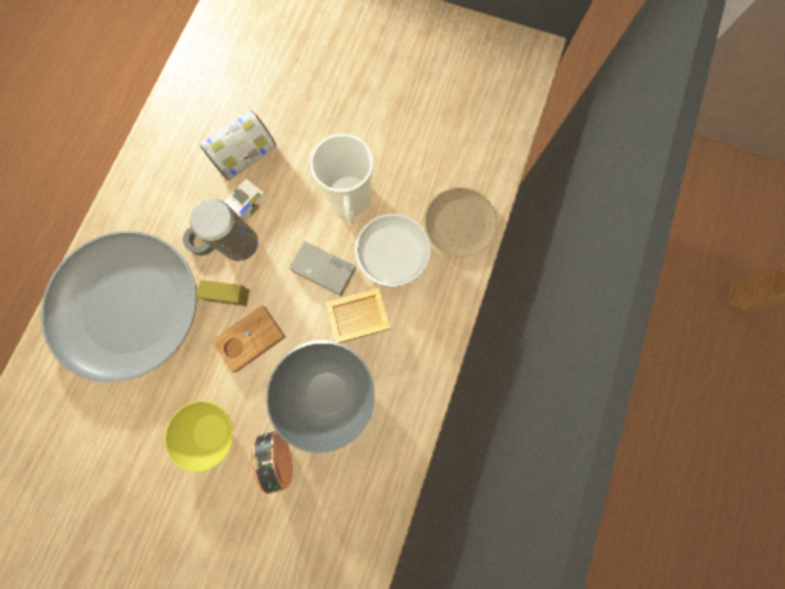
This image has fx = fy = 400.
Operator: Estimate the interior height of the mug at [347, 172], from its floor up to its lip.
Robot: 119 mm
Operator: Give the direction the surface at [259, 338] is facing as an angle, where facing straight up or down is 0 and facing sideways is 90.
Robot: 1°
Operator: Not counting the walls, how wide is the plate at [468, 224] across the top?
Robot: 123 mm
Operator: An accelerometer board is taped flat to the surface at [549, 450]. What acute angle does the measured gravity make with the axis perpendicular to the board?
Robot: 90°
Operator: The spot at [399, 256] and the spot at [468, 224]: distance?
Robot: 137 mm
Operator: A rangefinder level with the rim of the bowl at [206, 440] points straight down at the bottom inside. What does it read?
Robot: 40 mm
